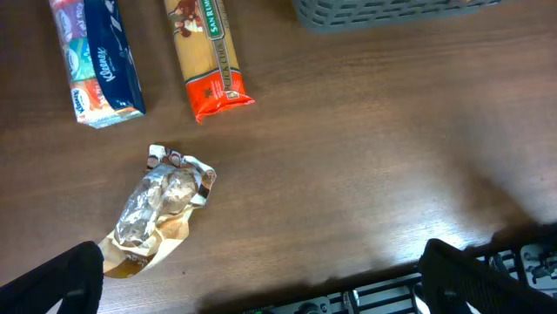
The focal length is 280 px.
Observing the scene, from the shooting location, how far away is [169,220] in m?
0.371

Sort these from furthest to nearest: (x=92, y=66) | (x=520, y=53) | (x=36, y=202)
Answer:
(x=520, y=53) → (x=36, y=202) → (x=92, y=66)

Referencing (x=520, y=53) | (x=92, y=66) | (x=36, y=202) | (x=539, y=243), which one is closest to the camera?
(x=92, y=66)

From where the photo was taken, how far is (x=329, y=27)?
0.428m

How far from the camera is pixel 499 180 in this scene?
46.0cm

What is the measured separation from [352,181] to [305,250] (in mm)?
127

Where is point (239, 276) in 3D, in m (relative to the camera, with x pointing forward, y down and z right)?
(0.413, 0.173, -0.058)

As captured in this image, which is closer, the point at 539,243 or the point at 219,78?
the point at 219,78

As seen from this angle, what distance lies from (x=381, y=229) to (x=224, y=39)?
37.0 centimetres

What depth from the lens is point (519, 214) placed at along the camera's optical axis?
1.503 feet

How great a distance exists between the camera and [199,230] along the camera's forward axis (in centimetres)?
41.3

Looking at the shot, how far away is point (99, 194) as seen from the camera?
1.330ft

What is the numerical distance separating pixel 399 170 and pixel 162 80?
0.393 metres

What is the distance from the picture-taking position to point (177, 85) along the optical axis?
16.80 inches

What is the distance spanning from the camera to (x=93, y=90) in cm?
35.8

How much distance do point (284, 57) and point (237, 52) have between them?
2.89 inches

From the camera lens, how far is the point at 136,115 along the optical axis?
0.411m

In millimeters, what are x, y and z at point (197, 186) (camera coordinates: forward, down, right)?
(358, 36, -105)

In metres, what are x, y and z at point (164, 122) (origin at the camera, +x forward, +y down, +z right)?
(0.421, -0.052, -0.173)

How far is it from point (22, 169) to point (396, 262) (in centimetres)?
56.7

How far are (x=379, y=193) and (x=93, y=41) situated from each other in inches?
17.77

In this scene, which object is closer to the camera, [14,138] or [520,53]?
[14,138]

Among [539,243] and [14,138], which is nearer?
[14,138]
